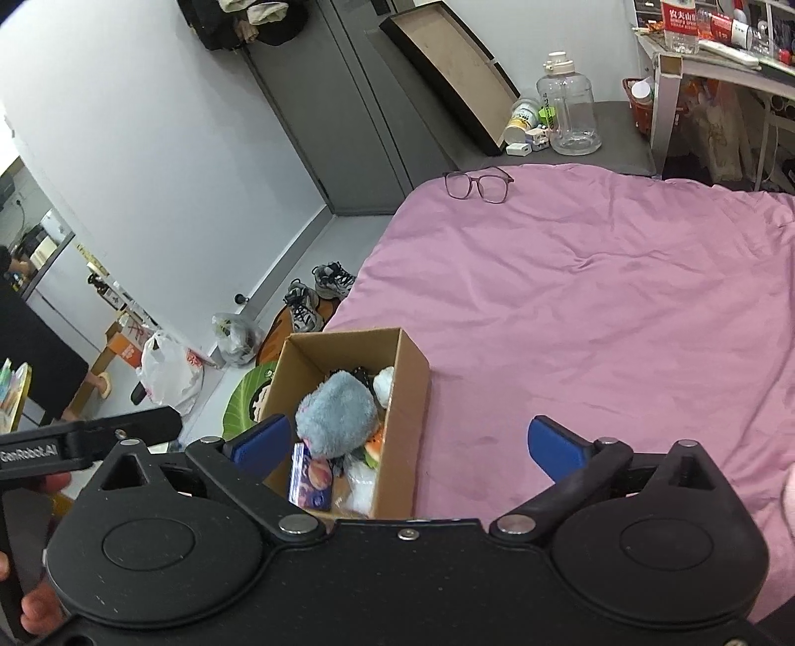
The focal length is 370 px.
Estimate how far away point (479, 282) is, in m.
0.51
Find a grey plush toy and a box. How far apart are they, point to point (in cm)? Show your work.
Grey plush toy: at (338, 418), depth ~ 35.7 cm
Box: at (307, 360), depth ~ 46.0 cm
Gap in the image plane ~ 7.6 cm
Depth gap = 46.0 - 35.7 = 10.3 cm
Total distance = sqrt(gap in the image plane**2 + depth gap**2) = sqrt(7.6**2 + 10.3**2) = 12.8 cm
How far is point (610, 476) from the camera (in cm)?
7.1
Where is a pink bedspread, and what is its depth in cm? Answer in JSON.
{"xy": [602, 301], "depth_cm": 41.3}
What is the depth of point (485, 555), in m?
0.05
